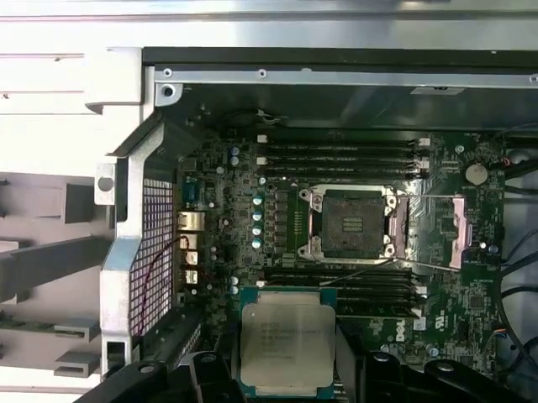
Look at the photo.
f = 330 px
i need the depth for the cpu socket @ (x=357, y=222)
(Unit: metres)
about 0.319 metres
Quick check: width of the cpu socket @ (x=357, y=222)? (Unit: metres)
about 0.093 metres
